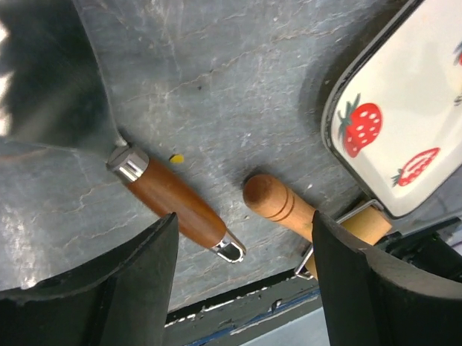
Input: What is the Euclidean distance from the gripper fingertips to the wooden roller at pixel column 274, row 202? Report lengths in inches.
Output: 3.0 inches
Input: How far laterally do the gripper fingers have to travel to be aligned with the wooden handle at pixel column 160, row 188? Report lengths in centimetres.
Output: left 4.6 centimetres
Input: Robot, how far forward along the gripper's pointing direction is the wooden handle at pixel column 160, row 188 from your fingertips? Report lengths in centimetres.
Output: 2.6 centimetres
